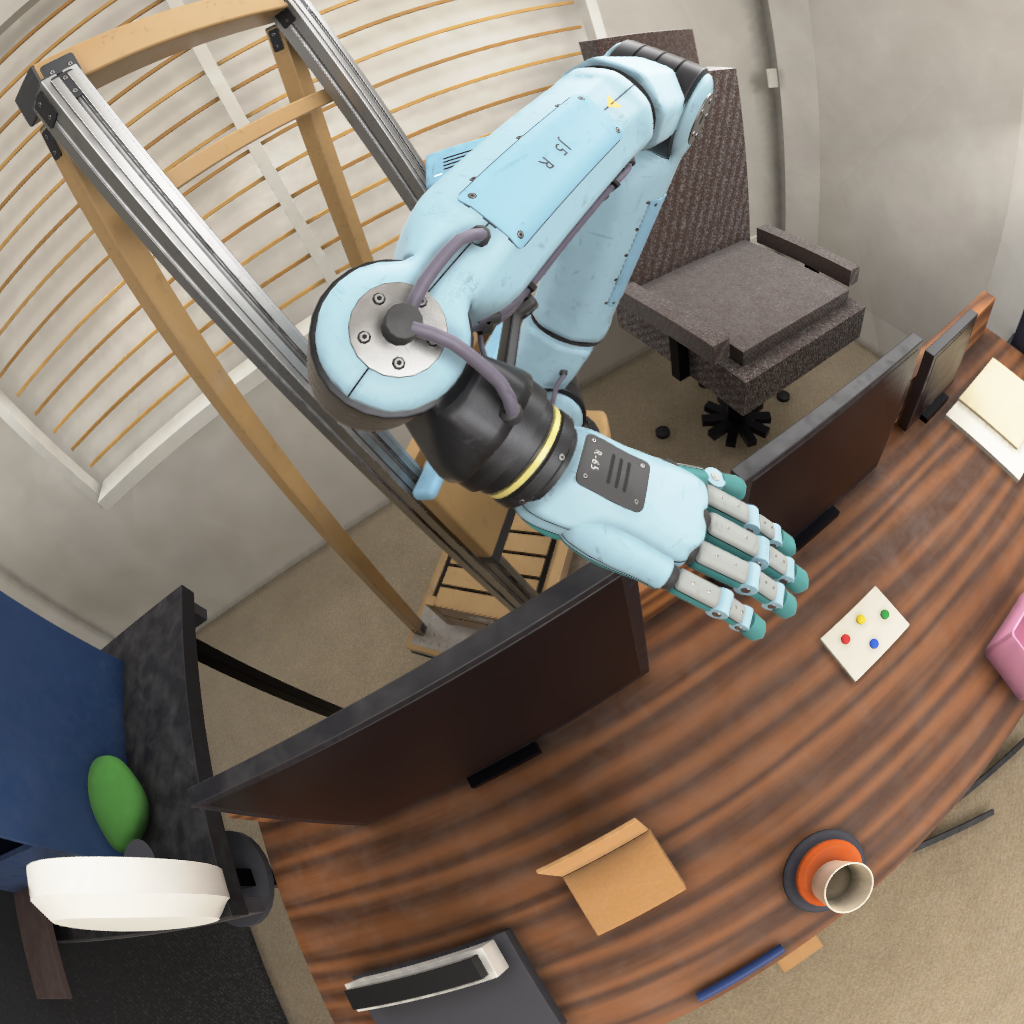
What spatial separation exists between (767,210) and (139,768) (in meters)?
3.07

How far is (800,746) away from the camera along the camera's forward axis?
541 mm

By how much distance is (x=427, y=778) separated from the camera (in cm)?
56.7

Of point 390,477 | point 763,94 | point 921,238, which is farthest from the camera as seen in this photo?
point 763,94

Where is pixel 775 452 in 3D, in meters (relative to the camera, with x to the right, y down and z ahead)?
(0.289, -0.065, 0.473)

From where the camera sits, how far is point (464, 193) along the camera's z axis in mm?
193

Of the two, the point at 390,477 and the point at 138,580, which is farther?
the point at 138,580

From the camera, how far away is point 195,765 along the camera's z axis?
2.012 ft

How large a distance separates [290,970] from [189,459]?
6.254 feet

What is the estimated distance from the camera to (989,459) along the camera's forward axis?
2.099 ft

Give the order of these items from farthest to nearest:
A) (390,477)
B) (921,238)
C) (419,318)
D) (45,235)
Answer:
(921,238)
(45,235)
(390,477)
(419,318)

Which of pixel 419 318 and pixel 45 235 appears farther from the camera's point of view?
pixel 45 235

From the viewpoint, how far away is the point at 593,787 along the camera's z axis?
1.983ft

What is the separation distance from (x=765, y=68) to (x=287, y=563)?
10.370 feet

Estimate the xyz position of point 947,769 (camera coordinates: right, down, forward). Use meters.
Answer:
(0.635, 0.375, 0.426)

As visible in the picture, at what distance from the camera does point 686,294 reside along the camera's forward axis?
1.28 m

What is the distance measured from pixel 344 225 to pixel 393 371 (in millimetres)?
795

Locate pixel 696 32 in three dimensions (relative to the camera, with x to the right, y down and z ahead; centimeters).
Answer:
(70.8, -184.1, 109.6)

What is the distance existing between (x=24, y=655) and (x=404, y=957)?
0.84 m

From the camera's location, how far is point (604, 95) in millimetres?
218

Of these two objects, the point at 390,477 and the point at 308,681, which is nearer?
the point at 390,477

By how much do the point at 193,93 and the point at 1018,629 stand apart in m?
2.17

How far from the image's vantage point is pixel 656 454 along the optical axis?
181.7 cm
